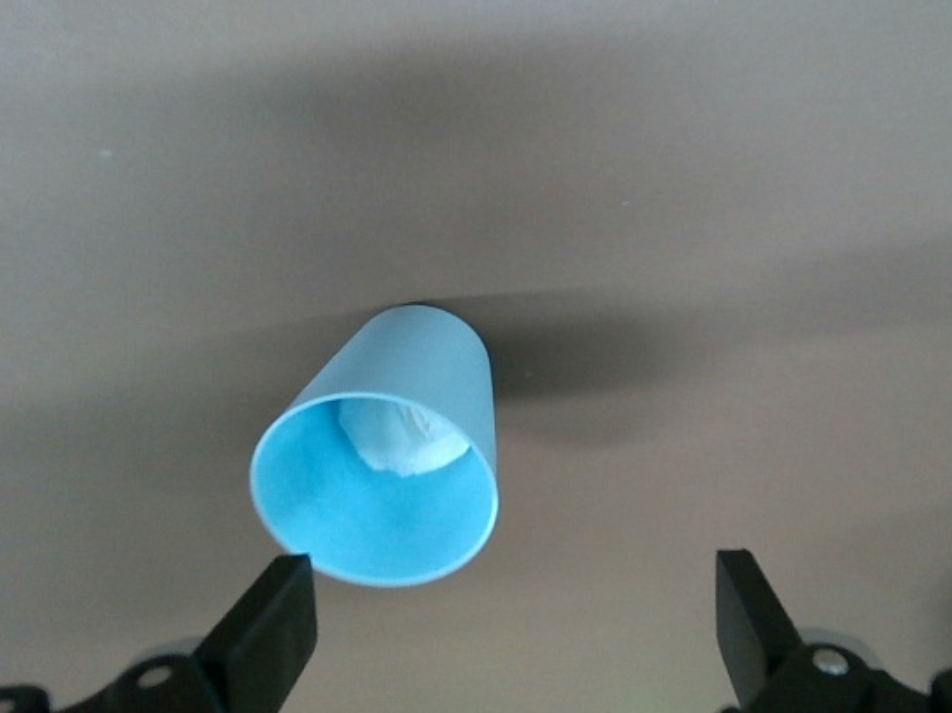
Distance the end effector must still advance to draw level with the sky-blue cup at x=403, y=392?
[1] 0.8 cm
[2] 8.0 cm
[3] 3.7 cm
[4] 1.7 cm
3
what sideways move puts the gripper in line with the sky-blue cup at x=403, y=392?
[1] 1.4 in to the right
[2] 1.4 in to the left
2
